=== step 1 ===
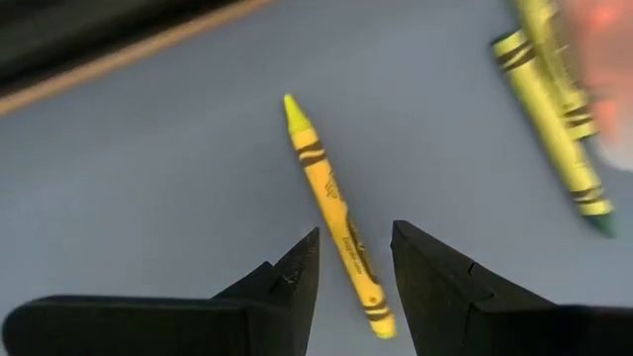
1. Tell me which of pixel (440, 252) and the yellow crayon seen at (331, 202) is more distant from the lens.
The yellow crayon seen at (331, 202) is more distant.
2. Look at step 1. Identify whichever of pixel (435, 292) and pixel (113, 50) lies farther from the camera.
Probably pixel (113, 50).
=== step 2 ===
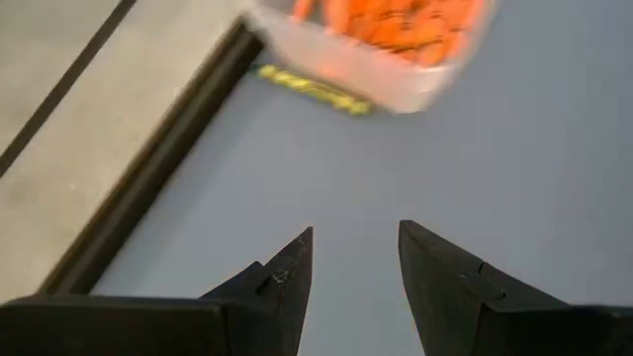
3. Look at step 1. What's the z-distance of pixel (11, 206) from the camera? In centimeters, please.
Depth: 10.2 centimetres.
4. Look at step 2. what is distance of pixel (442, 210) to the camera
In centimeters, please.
About 19.5 centimetres.
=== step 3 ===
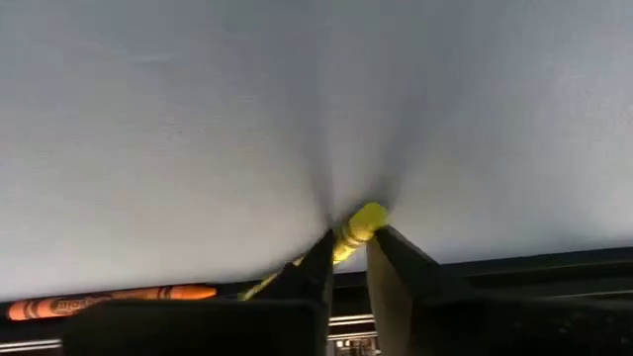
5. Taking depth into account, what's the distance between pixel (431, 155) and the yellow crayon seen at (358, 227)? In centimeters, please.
The distance is about 3.2 centimetres.
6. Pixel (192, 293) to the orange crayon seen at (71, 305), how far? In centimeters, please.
Around 5.7 centimetres, point to point.
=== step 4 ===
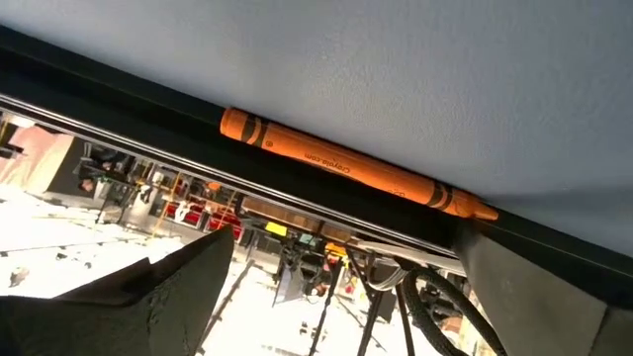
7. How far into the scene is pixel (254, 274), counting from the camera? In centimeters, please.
Looks like 299.7 centimetres.
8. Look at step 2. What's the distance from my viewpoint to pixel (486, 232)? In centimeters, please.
Roughly 18.9 centimetres.
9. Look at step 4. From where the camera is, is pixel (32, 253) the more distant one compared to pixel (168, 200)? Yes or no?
no
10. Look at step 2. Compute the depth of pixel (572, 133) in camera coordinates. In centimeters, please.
Looks like 19.5 centimetres.
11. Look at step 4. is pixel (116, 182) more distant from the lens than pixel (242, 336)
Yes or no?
yes
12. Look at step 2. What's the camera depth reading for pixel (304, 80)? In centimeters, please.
That's 22.4 centimetres.
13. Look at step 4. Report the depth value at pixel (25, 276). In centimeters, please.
The camera is 282.0 centimetres from pixel (25, 276).
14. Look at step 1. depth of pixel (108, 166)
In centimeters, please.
10.5 centimetres, roughly.
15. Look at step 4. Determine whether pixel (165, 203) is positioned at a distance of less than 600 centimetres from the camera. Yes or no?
yes
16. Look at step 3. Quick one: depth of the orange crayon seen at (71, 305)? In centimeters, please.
Around 14.5 centimetres.
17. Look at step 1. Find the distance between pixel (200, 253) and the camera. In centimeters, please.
About 11.1 centimetres.
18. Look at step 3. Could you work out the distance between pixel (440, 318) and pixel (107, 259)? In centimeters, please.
It's about 12.5 centimetres.
